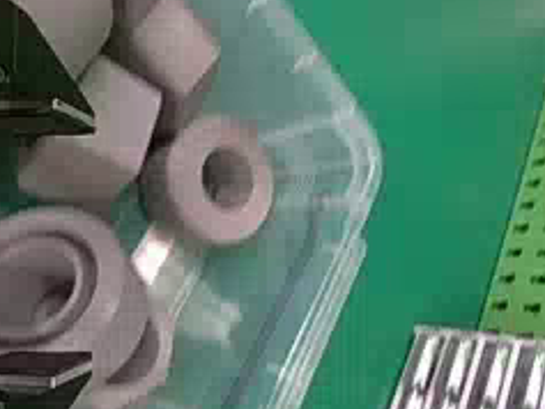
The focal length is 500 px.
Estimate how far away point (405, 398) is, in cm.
59.2
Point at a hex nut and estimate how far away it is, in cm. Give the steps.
Pixel: (79, 168)
Endpoints: (51, 201), (144, 80)
Apparent size = √((144 − 51)² + (201 − 80)²) = 153 px
Actual size ≈ 8.9 cm
Depth = focal length × actual size ÷ apparent size = 500 × 8.9 ÷ 153 = 29.1 cm
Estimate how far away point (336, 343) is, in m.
0.550
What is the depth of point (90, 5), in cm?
22.4
